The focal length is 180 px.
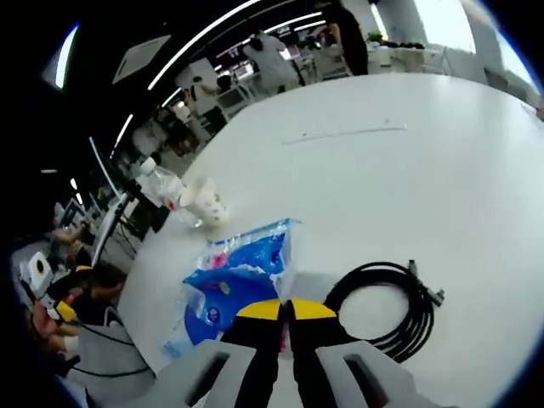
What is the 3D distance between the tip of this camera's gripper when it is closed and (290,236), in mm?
38

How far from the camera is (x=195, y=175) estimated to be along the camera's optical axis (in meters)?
0.569

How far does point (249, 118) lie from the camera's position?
28.90 inches

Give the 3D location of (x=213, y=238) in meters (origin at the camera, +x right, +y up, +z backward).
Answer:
(-0.124, -0.048, -0.314)

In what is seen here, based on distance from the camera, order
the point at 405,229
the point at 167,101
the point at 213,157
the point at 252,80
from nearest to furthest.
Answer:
the point at 405,229 < the point at 213,157 < the point at 252,80 < the point at 167,101

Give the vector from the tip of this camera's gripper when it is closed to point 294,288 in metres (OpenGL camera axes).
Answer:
(0.004, -0.033, -0.069)

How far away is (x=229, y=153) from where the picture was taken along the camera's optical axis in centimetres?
54.4

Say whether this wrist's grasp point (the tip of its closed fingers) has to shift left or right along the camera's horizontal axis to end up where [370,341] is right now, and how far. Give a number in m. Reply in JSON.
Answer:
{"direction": "right", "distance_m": 0.070}

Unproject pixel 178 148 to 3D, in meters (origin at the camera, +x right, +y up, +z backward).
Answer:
(-2.340, 1.469, -3.463)

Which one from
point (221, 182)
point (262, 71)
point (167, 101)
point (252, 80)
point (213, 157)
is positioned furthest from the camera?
point (167, 101)

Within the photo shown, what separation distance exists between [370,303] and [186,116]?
14.279 ft

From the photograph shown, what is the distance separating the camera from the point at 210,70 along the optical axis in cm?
289.6

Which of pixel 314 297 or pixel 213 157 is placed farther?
pixel 213 157

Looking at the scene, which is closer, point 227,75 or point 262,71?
point 262,71

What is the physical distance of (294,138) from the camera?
41.9 centimetres

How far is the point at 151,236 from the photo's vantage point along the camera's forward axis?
18.06 inches

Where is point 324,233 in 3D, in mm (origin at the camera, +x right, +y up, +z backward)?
(55, -27, -226)

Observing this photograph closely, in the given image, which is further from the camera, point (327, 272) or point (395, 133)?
point (395, 133)

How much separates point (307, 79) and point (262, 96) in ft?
4.467

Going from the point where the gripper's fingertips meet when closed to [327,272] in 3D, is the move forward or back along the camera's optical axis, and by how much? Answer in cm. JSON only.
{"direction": "forward", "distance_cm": 6.4}

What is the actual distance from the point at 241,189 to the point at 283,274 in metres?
0.292

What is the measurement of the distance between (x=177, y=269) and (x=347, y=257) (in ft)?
1.028

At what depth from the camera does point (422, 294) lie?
11.8 cm

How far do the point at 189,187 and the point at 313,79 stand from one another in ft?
11.157

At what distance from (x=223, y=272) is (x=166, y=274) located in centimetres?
28.7

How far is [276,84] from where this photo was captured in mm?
1816

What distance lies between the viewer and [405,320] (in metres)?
0.115
